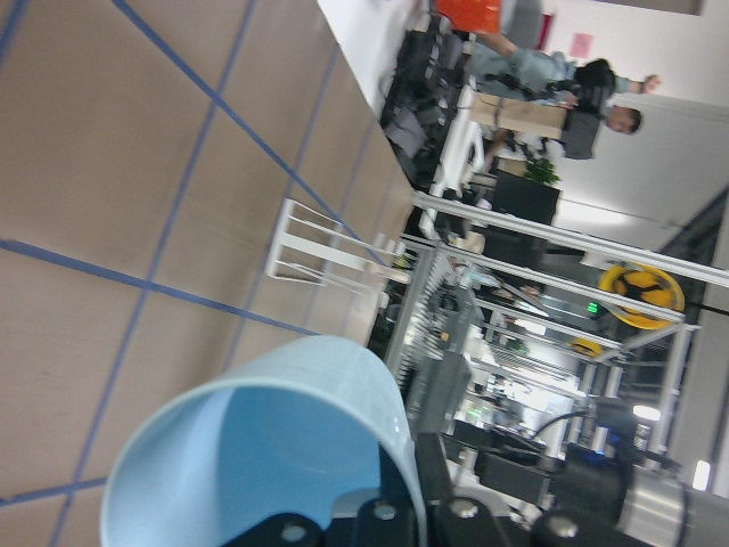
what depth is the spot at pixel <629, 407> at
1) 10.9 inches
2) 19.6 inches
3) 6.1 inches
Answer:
2
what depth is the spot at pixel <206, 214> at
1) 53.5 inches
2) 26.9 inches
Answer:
2
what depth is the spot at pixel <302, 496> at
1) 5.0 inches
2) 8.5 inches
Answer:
2
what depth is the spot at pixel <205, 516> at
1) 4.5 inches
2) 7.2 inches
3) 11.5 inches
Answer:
2
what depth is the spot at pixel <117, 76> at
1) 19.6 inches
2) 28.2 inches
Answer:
1
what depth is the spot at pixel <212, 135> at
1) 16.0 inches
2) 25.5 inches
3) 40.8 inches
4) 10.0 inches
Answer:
2
